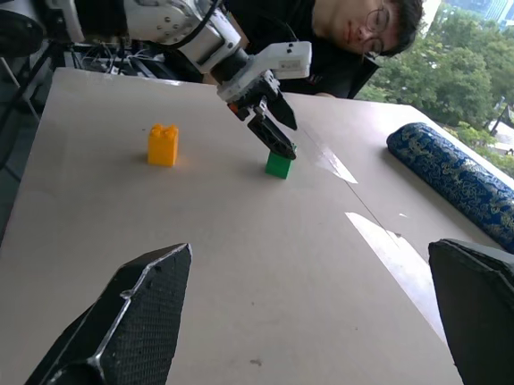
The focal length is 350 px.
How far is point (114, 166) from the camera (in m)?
0.407
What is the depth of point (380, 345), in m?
0.292
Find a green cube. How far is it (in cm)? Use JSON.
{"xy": [277, 164], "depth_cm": 46.5}
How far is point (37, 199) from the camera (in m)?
0.338
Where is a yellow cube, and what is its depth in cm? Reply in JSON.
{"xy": [164, 138], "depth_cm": 42.0}
